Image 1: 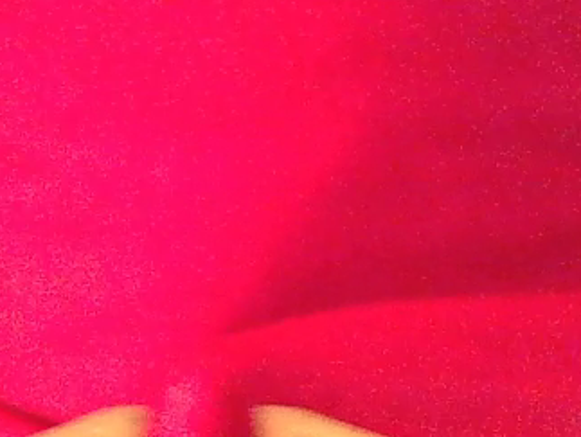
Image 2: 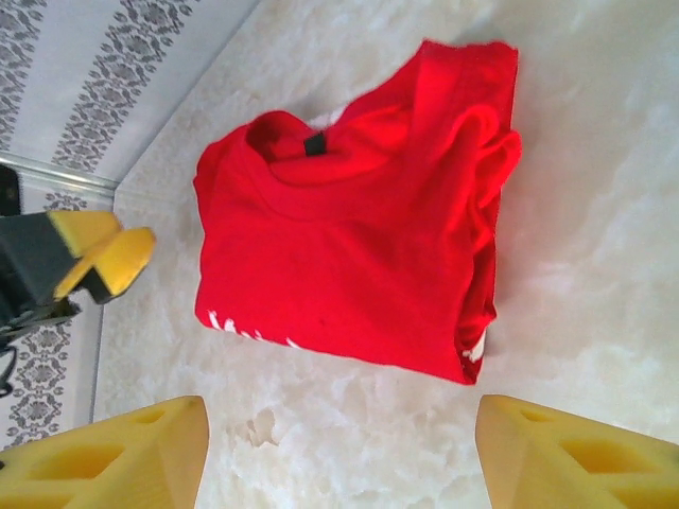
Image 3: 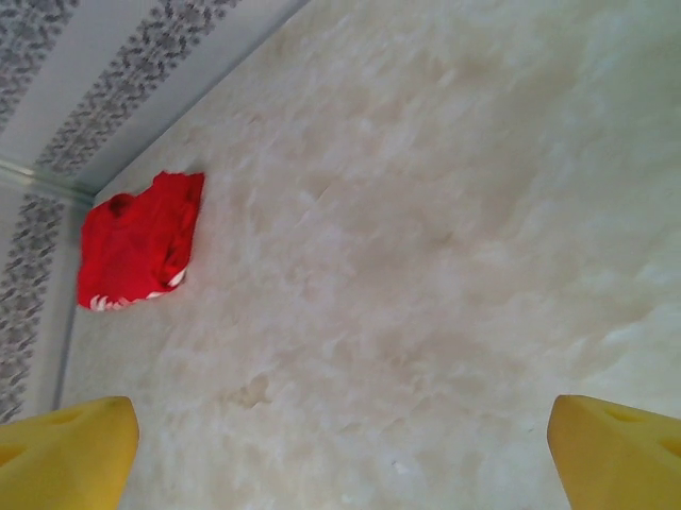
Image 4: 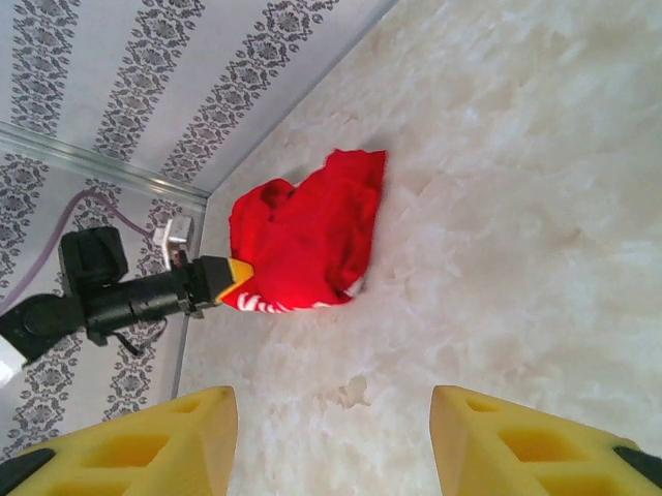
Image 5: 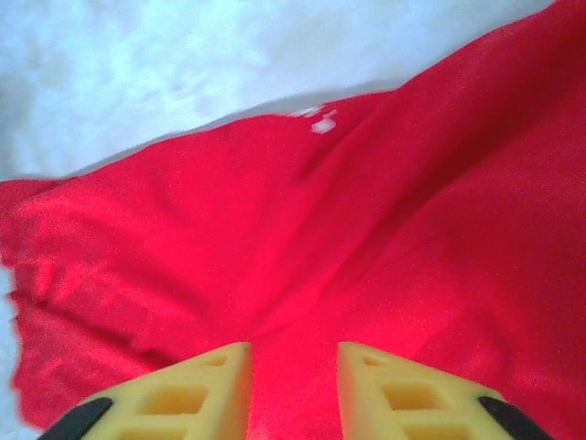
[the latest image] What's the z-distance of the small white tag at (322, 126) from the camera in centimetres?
Close to 16.4 centimetres.
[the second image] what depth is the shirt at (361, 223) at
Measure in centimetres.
It's about 20.6 centimetres away.
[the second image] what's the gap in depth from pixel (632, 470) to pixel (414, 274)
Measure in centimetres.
By about 11.1 centimetres.
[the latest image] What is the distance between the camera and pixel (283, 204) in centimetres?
I'd say 17.7 centimetres.
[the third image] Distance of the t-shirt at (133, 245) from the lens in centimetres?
Roughly 52.2 centimetres.
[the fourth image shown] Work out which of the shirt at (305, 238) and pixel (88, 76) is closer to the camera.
That would be the shirt at (305, 238).
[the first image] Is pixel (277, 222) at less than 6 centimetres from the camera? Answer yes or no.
no
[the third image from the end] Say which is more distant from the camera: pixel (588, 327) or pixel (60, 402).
The more distant is pixel (60, 402).
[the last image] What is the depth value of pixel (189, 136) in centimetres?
Roughly 22.0 centimetres.
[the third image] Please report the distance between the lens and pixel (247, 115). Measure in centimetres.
50.9 centimetres.
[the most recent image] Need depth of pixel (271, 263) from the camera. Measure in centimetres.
18.3 centimetres.
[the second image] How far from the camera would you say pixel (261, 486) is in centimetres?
Around 30.8 centimetres.
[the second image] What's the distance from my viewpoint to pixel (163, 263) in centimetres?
The camera is 53.6 centimetres from pixel (163, 263).
